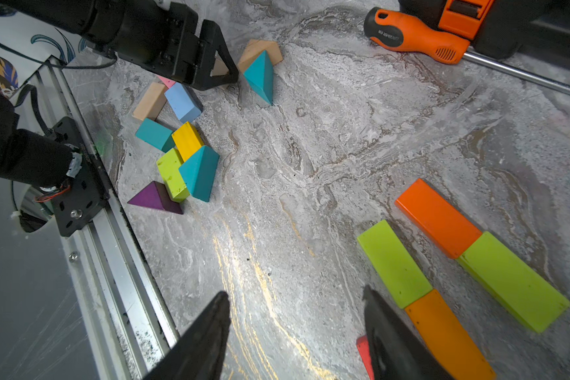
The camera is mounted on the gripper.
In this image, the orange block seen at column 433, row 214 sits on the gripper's right.
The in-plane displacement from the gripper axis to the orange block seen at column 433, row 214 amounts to 11 centimetres to the right and 2 centimetres down.
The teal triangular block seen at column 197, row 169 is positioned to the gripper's left.
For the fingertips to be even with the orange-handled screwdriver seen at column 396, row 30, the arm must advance 21 centimetres.
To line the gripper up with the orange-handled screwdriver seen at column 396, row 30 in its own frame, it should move 10 centimetres to the right and 11 centimetres up.
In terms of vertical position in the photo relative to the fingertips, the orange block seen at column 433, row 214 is further up.
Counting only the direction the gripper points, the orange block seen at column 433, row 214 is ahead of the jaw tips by 9 centimetres.
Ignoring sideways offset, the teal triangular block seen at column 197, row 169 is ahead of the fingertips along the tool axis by 16 centimetres.
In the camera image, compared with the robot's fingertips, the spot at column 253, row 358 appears lower.
